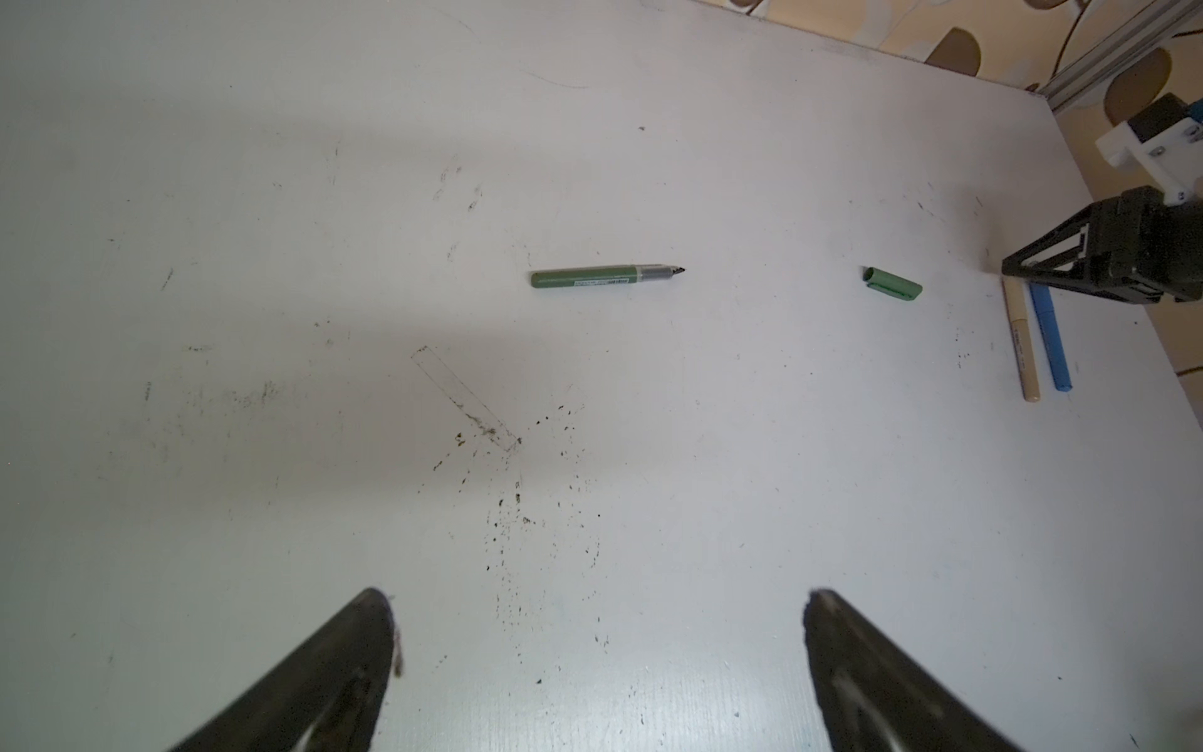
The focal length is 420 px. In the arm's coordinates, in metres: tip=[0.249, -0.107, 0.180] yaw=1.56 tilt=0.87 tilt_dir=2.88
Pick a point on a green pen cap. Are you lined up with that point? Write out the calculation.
Green pen cap: at (879, 280)
Going straight down, the gripper lands at: (515, 576)
Gap right in the picture ≈ 0.314 m
Gap up in the picture ≈ 0.228 m
Picture right, in the arm's axes = (cos(yaw), sin(yaw)) = (cos(1.56), sin(1.56)) = (0.011, 1.000)
Picture up, in the arm's axes = (-sin(yaw), cos(yaw)) = (-1.000, 0.011)
Move = gap right × picture right + gap up × picture up = 0.314 × (0.011, 1.000) + 0.228 × (-1.000, 0.011) = (-0.225, 0.317) m
New position = tip + move = (0.249, -0.107) + (-0.225, 0.317) = (0.024, 0.210) m
Length of the move = √((-0.225)² + 0.317²) = 0.389 m
Lined up (within 0.02 m)? 0.389 ≥ 0.02, so no
